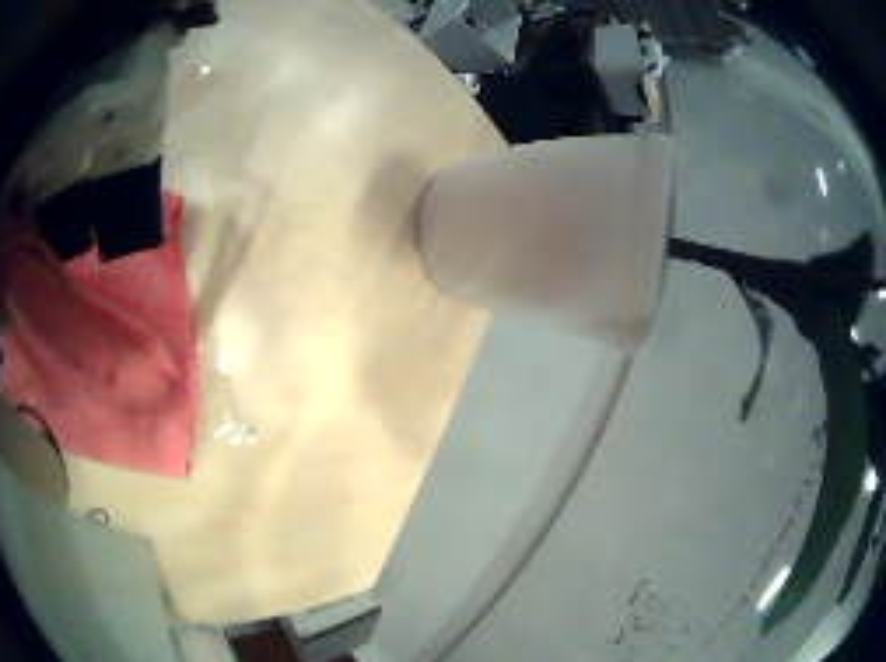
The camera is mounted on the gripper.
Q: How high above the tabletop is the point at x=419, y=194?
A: Roughly 0.0 inches.
